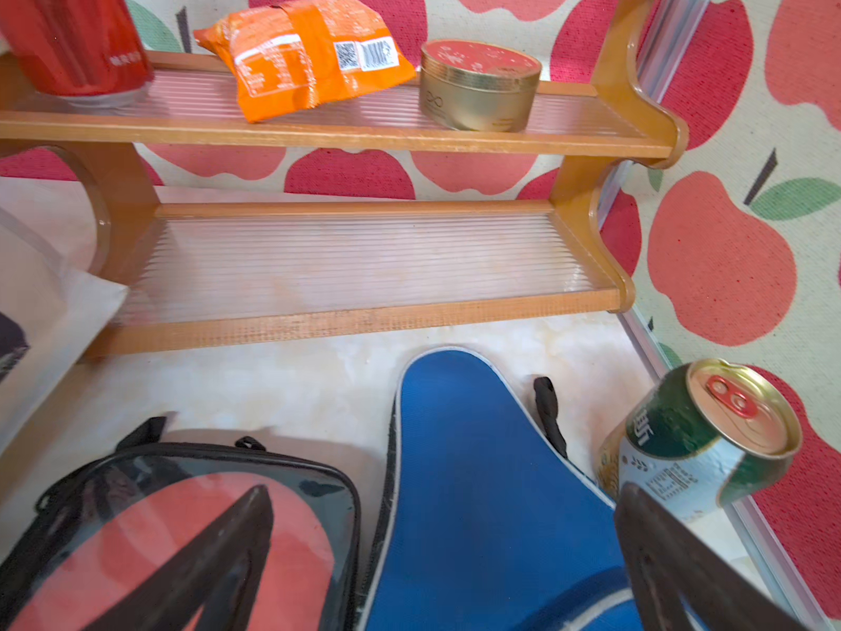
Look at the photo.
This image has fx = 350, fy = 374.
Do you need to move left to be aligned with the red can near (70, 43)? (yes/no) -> yes
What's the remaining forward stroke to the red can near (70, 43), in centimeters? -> 18.8
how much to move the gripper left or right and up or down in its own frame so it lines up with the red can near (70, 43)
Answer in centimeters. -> 22.1 to the left / 12.5 up
